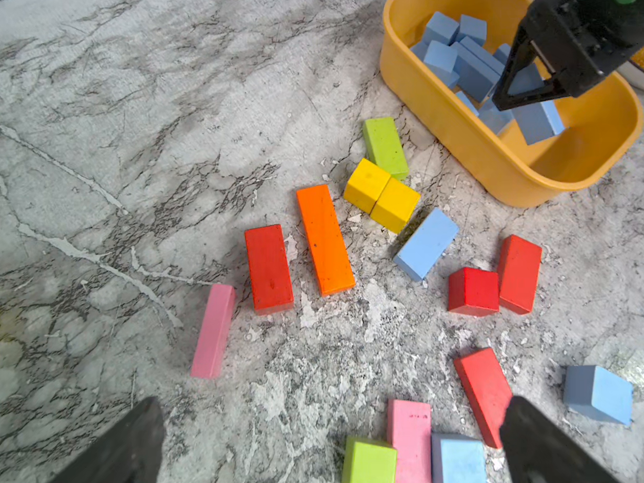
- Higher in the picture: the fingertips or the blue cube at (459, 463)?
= the fingertips
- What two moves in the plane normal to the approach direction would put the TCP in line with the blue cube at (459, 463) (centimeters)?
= 8.5 right, 15.1 down
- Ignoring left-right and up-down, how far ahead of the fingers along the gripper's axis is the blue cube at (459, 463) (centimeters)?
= 7.3
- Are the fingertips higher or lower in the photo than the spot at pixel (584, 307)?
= lower
